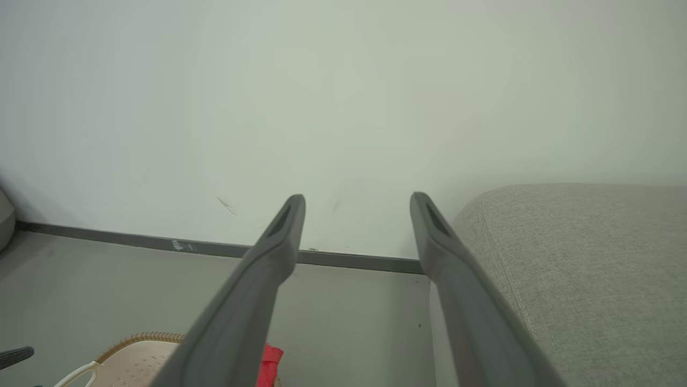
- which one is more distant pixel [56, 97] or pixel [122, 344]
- Pixel [56, 97].
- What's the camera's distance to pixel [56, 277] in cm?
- 66.8cm.
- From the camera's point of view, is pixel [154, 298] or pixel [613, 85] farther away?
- Pixel [154, 298].
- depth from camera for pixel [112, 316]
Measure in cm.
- 57.5cm.
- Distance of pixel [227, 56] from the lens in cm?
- 41.3cm.
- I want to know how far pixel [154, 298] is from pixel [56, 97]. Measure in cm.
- 48.4cm.
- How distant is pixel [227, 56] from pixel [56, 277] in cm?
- 78.1cm.
